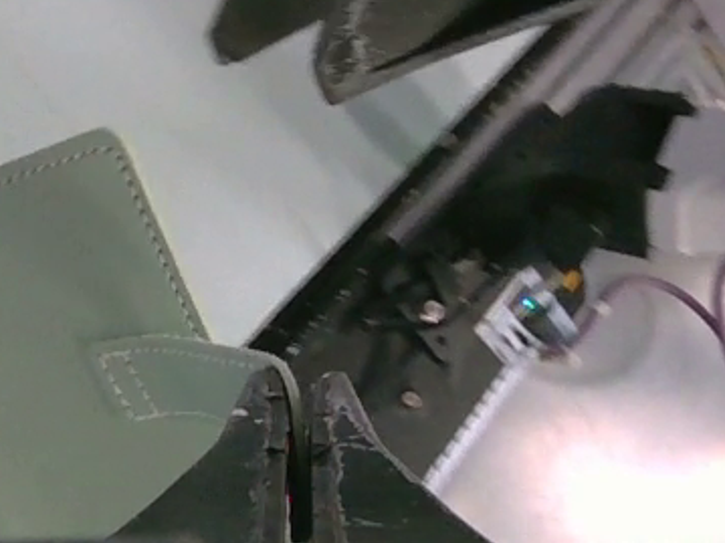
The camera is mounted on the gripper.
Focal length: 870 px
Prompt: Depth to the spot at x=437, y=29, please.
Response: ~21.8 cm

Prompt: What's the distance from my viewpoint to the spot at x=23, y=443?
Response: ~17.9 cm

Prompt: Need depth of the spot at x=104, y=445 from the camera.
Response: ~17.9 cm

